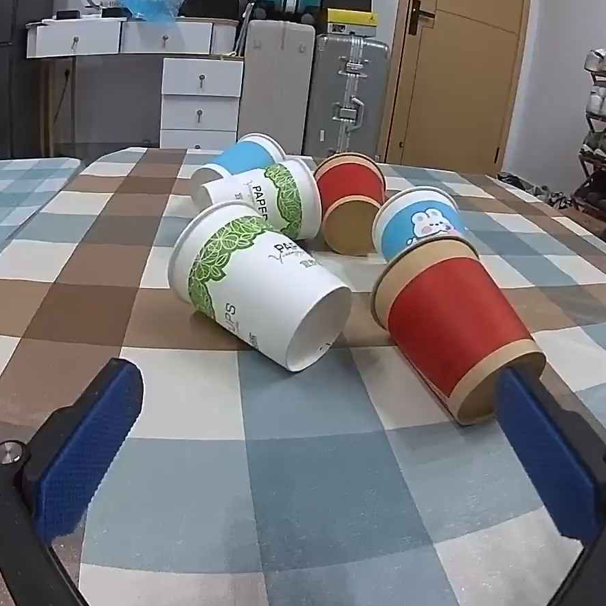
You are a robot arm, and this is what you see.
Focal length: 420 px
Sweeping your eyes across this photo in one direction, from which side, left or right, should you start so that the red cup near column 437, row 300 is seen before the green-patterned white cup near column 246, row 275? right
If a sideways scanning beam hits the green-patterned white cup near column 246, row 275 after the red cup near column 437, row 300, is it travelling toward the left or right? left
